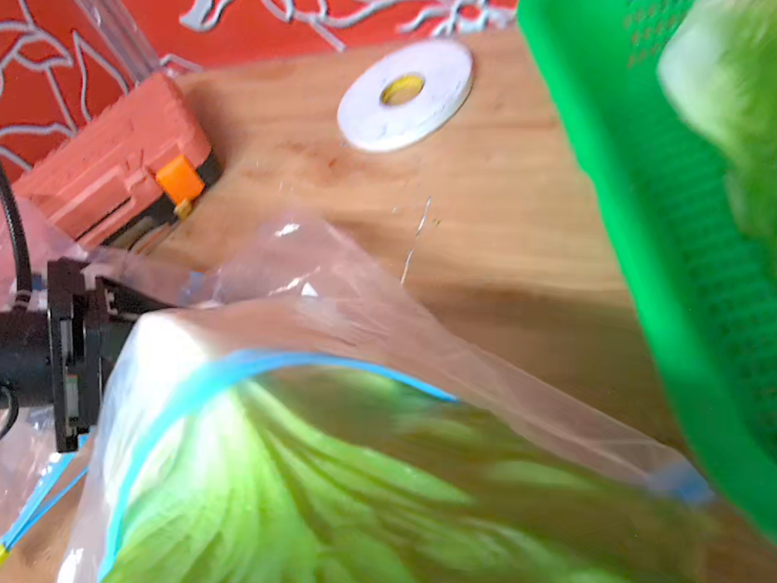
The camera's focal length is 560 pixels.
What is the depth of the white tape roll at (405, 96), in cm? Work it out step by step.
Physical size: about 12.4 cm
Edge pixels: (343, 134), (470, 56)
Apparent size = sqrt((470 - 343)^2 + (134 - 56)^2) = 149 px
Depth = focal length * physical size / apparent size = 560 * 12.4 / 149 = 46.6 cm
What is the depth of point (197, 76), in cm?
73.8
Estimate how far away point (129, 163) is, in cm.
55.6
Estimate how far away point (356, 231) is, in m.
0.443
